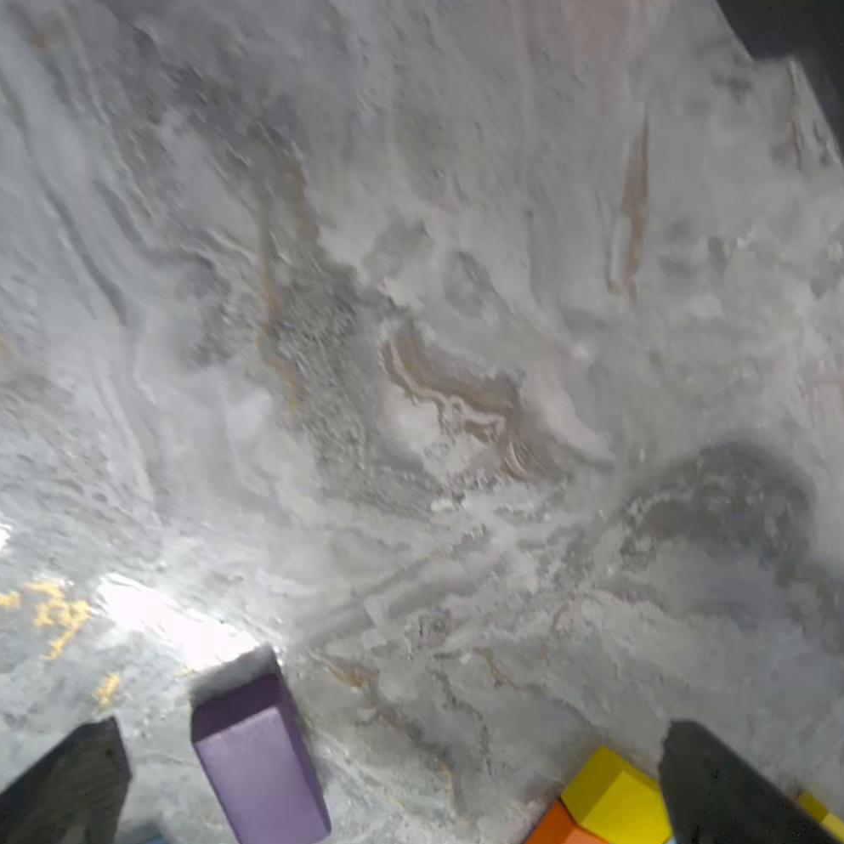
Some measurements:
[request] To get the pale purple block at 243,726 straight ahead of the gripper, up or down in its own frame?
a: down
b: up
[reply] a
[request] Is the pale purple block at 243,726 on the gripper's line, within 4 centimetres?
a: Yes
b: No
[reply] b
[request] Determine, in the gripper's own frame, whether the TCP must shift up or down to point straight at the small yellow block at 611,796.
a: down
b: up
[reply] a
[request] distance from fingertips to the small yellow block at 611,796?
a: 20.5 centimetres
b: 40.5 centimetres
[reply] a
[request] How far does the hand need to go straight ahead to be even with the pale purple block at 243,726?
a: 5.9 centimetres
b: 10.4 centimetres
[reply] a
